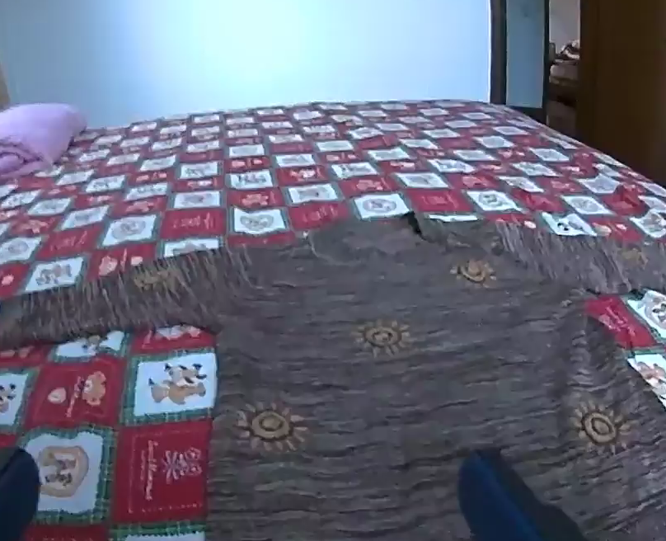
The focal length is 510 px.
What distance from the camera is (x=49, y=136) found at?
1.116 meters

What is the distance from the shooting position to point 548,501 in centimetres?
31.6

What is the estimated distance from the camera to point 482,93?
2.575m

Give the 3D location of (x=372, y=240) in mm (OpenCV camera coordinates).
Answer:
(53, -39, 662)

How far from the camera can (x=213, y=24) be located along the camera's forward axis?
2132 mm

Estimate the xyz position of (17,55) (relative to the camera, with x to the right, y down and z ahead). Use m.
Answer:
(-1.455, -1.081, 1.924)

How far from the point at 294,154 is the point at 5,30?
1.908 metres

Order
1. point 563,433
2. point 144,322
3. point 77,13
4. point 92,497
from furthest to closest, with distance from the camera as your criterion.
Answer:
point 77,13, point 144,322, point 563,433, point 92,497

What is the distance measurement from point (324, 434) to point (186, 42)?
2.234 m

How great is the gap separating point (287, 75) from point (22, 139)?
152.8 centimetres

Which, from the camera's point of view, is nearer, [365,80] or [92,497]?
[92,497]

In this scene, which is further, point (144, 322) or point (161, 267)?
point (161, 267)

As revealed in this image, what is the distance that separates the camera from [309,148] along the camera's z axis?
1.084m

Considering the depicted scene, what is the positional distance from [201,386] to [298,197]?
473 mm

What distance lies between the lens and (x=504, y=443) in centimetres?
35.7

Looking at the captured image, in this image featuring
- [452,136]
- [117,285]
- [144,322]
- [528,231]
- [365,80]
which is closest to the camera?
[144,322]

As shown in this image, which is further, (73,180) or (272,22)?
(272,22)

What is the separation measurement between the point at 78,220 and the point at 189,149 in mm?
416

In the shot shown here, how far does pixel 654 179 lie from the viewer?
2376 millimetres

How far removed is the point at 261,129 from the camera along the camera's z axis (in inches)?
50.27

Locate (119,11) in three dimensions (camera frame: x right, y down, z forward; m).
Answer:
(-0.937, -1.235, 1.983)

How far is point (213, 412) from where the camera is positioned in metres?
0.383

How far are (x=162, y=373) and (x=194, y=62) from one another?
2.115 meters
